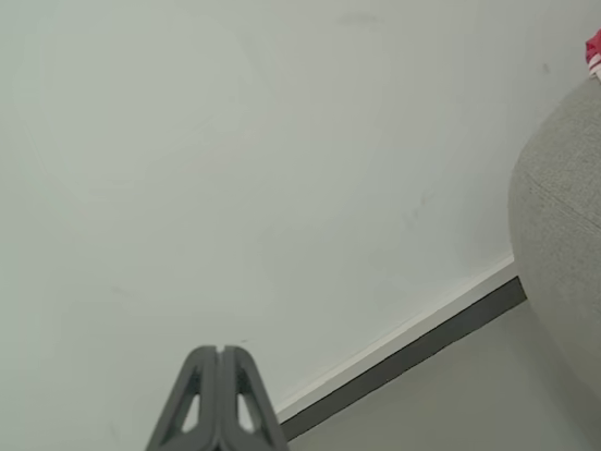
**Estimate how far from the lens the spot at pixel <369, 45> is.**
Approximately 61.4 centimetres

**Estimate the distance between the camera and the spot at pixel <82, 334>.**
Approximately 70.8 centimetres

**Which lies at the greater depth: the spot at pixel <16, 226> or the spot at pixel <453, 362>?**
The spot at pixel <453, 362>

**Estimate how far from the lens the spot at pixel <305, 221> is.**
Approximately 68.4 centimetres

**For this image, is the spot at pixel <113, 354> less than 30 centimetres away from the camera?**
No

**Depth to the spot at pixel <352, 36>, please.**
Approximately 60.8 centimetres

